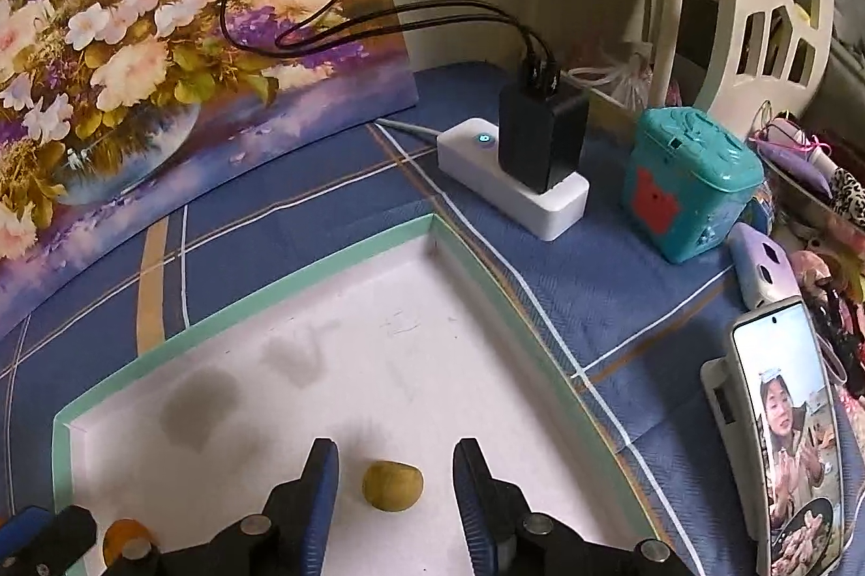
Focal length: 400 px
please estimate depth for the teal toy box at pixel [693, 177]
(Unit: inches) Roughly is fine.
7 in
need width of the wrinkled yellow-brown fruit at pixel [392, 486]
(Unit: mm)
26 mm
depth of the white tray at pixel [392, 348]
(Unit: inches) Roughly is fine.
9 in
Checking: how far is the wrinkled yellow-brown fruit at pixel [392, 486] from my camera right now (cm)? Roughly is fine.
16 cm
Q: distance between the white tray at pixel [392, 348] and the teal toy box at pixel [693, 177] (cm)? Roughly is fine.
21 cm
